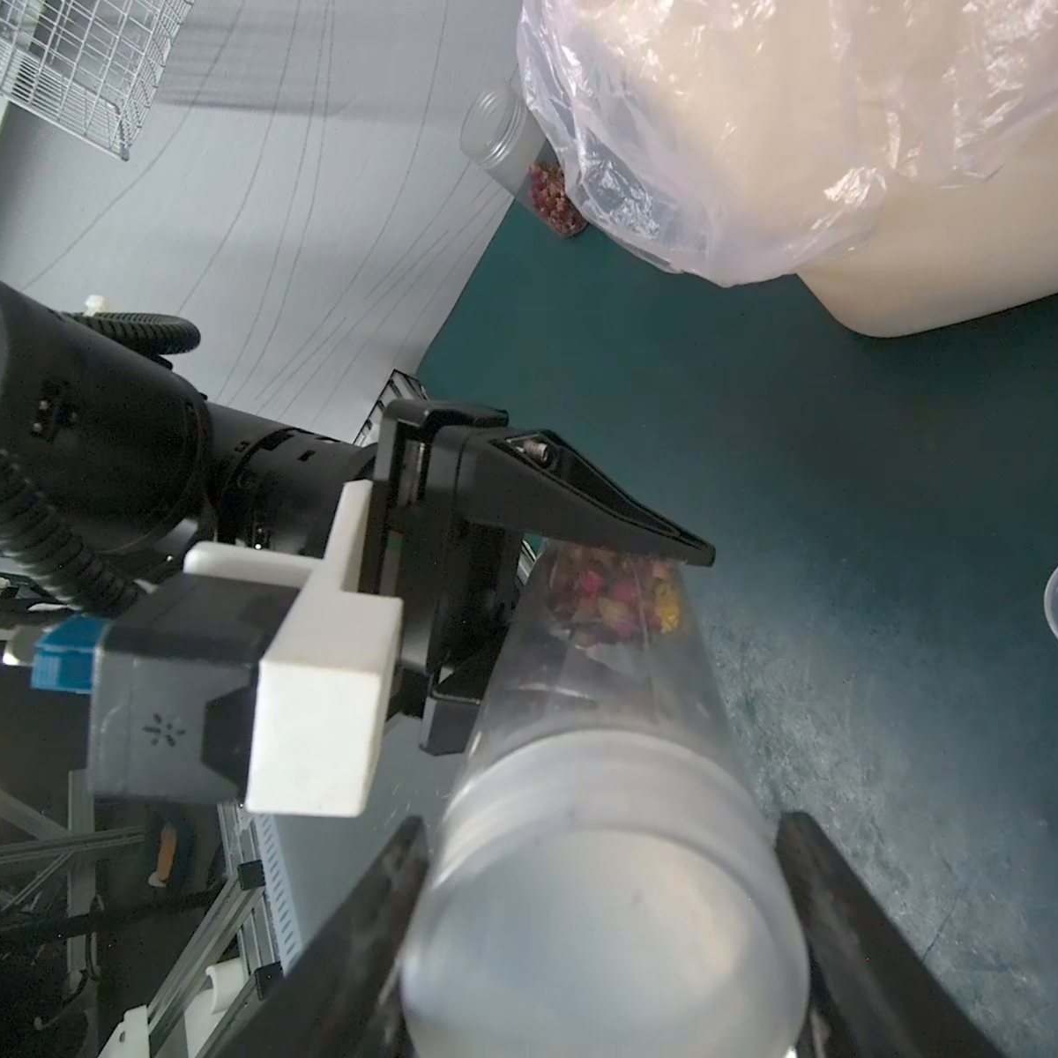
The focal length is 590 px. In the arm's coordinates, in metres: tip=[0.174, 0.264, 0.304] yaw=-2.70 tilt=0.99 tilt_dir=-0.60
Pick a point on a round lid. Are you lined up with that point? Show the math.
Round lid: at (598, 953)
Going straight down, the gripper lands at: (600, 852)
Error right in the image: about 0.015 m
Error up in the image: about -0.006 m
Image right, in the arm's axes = (cos(yaw), sin(yaw)) = (cos(-2.70), sin(-2.70)) = (-0.904, -0.427)
Image up, in the arm's axes = (-sin(yaw), cos(yaw)) = (0.427, -0.904)
Move = error right * image right + error up * image up = 0.015 * (-0.904, -0.427) + (-0.006) * (0.427, -0.904) = (-0.016, -0.001) m
Target = tip + move = (0.174, 0.264) + (-0.016, -0.001) = (0.158, 0.263) m
Length of the move = sqrt((-0.016)^2 + (-0.001)^2) = 0.016 m
Lined up (within 0.02 m)? 0.016 < 0.02, so yes
